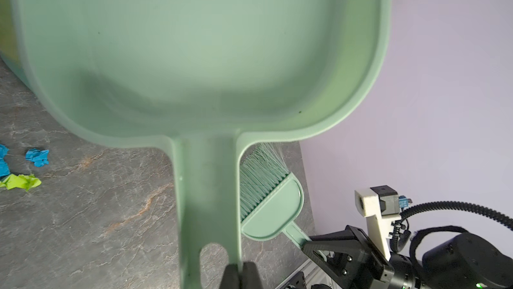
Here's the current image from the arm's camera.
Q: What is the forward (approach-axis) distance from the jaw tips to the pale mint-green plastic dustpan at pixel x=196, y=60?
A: 6cm
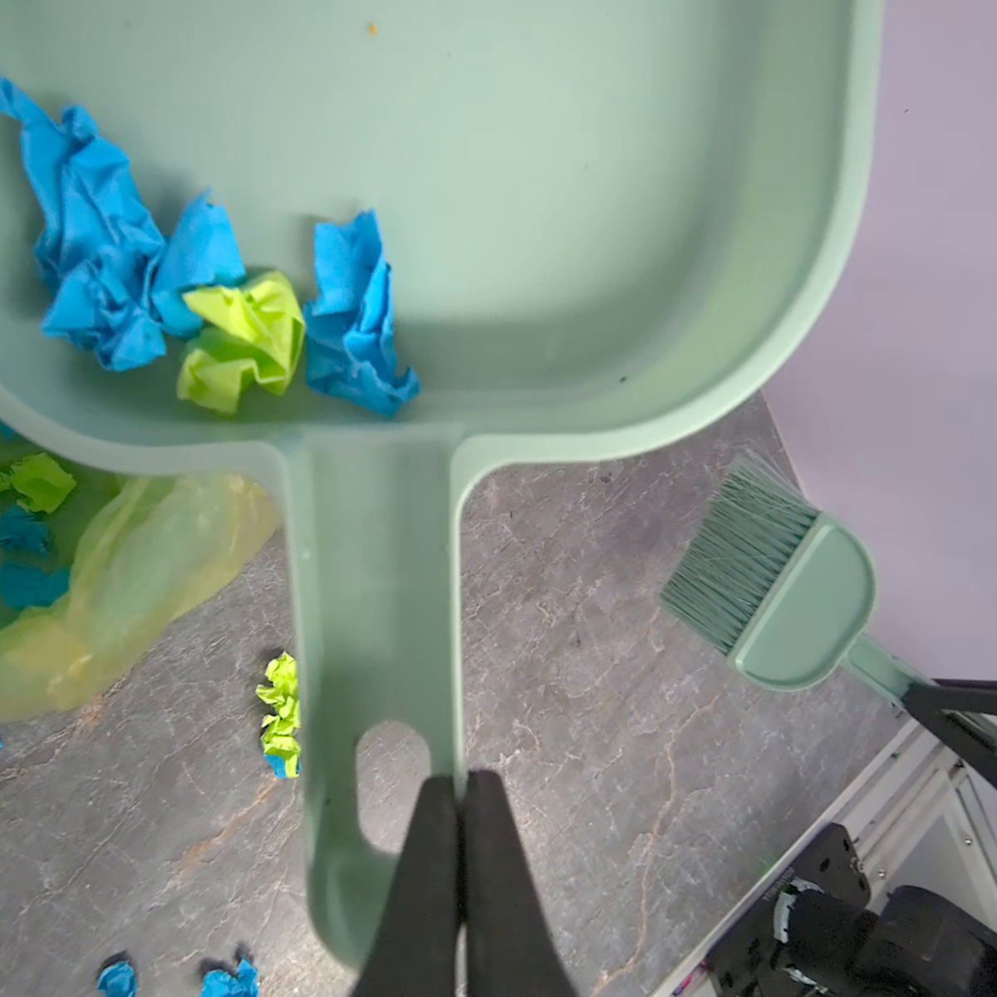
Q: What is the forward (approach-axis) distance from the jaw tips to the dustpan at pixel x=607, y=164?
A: 7cm
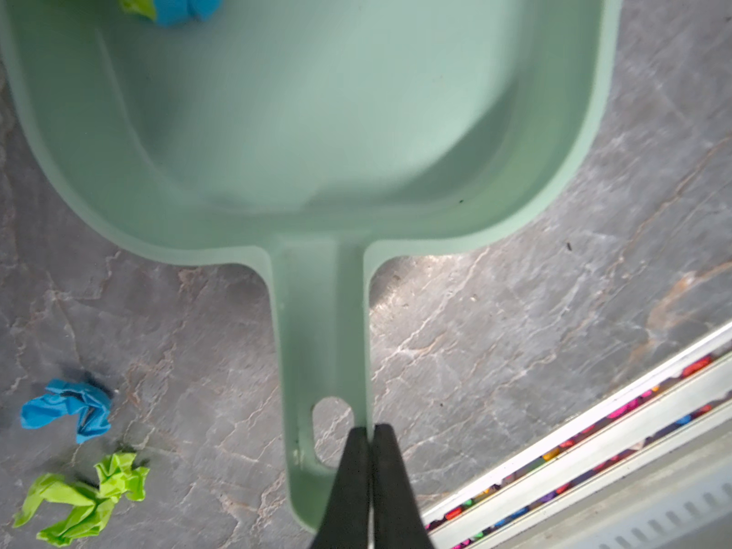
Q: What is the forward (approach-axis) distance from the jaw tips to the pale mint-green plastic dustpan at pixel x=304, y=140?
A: 5cm
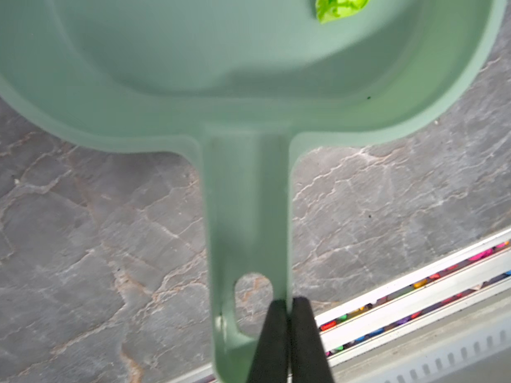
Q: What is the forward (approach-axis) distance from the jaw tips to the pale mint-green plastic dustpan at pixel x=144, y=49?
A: 4cm
